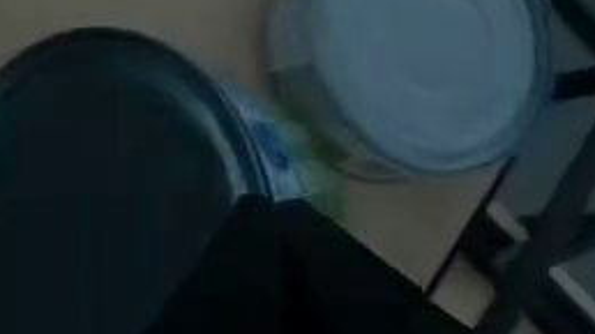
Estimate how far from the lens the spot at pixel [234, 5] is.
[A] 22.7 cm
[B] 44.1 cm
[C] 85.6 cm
[A]
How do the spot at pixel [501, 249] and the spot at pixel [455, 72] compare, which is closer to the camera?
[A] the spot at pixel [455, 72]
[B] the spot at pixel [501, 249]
[A]
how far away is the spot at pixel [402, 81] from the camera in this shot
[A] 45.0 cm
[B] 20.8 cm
[B]
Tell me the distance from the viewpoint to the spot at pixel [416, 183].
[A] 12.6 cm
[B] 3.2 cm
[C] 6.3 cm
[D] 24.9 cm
[D]
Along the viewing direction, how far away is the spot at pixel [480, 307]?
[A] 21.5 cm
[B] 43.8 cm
[B]
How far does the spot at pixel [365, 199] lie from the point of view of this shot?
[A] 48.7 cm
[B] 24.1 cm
[B]
